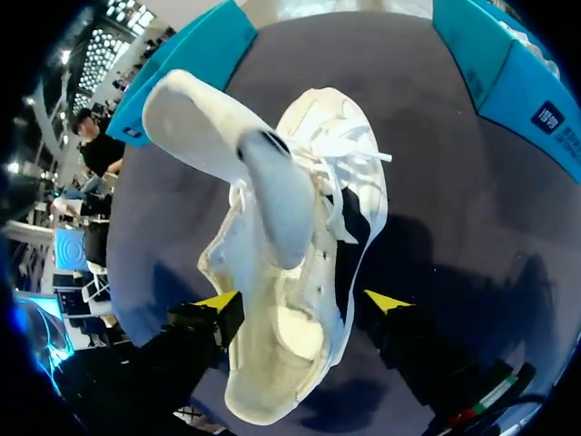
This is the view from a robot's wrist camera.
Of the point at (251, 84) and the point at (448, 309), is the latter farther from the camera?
no
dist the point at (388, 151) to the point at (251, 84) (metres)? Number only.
0.248
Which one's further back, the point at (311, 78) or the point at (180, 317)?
point at (311, 78)
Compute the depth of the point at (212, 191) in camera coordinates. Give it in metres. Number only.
0.244
